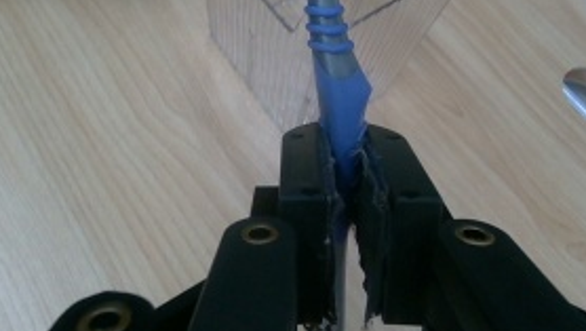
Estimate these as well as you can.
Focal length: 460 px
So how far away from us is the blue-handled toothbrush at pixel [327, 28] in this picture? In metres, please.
0.091 metres

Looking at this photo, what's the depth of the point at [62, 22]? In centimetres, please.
28.6 centimetres

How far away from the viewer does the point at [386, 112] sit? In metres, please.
0.292 metres

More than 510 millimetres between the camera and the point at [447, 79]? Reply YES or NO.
NO

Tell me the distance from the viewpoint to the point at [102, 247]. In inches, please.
9.1 inches

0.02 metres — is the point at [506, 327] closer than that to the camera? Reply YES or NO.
NO

